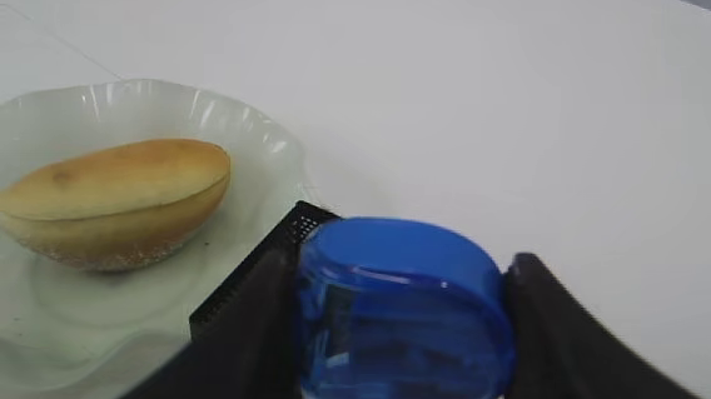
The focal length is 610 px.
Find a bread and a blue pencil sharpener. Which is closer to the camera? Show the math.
Bread: at (115, 208), depth ~ 32.8 cm
Blue pencil sharpener: at (407, 344), depth ~ 10.5 cm
Depths: 10.5 < 32.8
Closer to the camera: blue pencil sharpener
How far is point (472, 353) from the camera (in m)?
0.10
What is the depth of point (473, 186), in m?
0.46
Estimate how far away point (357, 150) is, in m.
0.47
